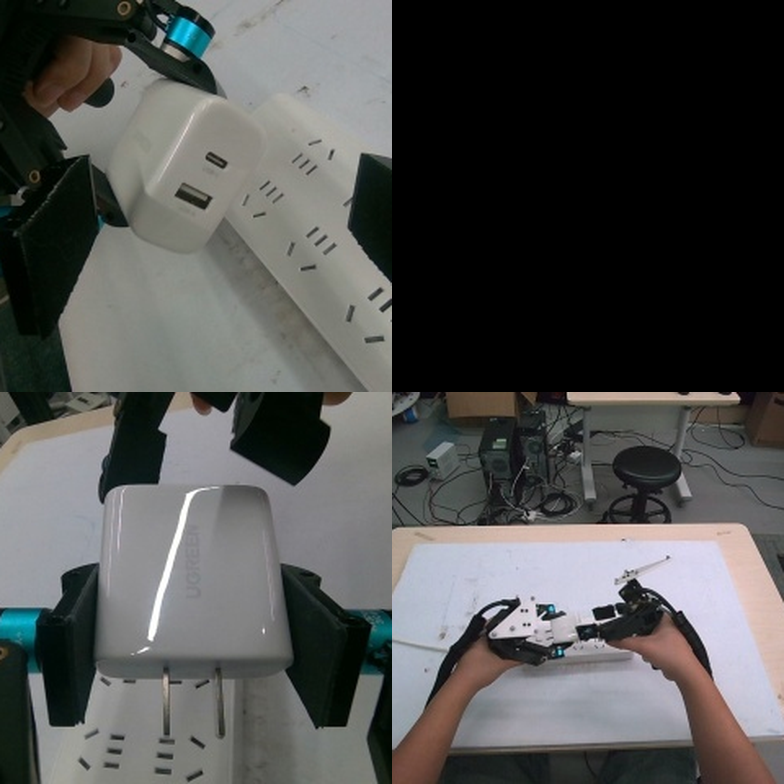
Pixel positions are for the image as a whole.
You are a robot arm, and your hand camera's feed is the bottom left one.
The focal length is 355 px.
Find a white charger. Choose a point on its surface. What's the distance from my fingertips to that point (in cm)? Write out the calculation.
Where the fingertips would meet: at (187, 608), depth ≈ 11.2 cm
White charger: at (188, 580), depth ≈ 9.2 cm
Ahead = object depth − fingertip depth = 9.2 − 11.2 = -2.0 cm
Right of the fingertips ≈ -0.2 cm
Down from the fingertips ≈ -0.8 cm
Total distance = √(ahead² + right² + down²) = √((-2.0)² + (-0.2)² + (-0.8)²) = 2.2 cm
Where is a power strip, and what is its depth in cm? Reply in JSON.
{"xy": [152, 752], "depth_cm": 16.0}
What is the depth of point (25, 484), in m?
0.46
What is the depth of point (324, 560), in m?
0.24
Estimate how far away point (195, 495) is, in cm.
10.4
